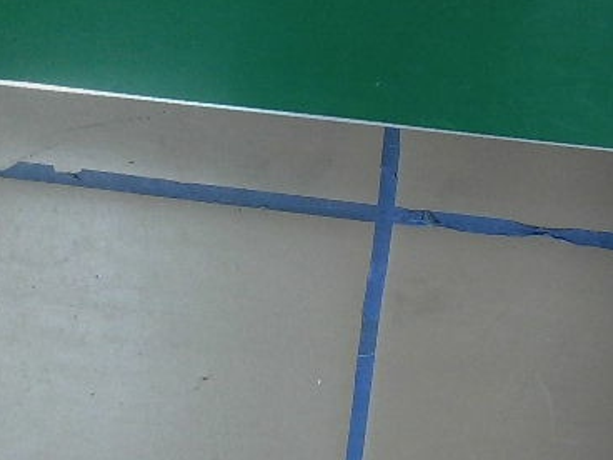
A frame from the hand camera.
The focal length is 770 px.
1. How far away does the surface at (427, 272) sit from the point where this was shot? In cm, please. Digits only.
45.0
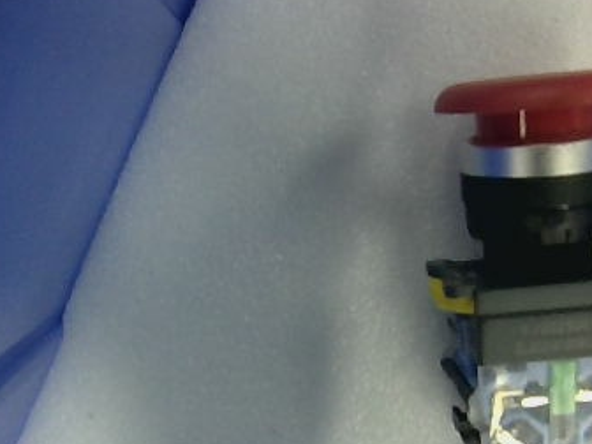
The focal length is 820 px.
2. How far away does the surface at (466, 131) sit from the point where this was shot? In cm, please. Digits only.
18.4
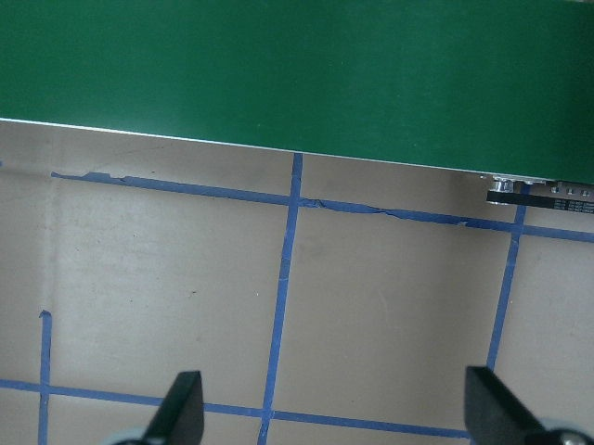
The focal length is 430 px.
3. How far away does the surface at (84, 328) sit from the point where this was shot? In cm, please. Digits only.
46.8
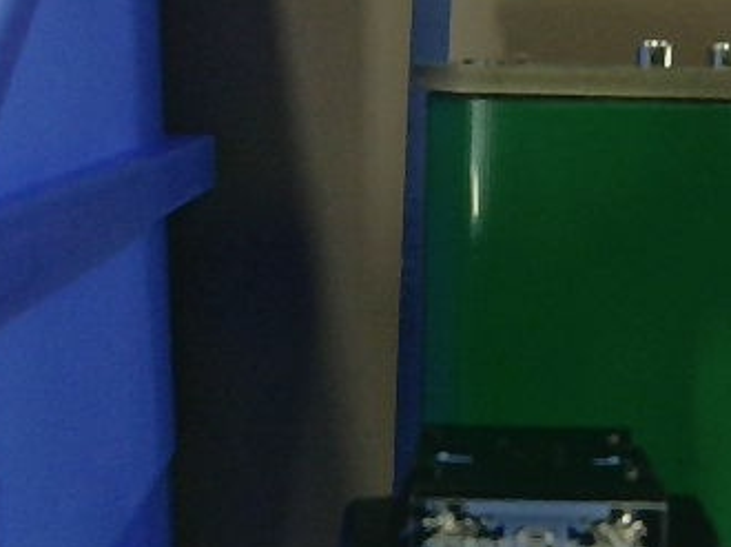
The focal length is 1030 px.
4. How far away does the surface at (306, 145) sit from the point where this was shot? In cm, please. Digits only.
26.4
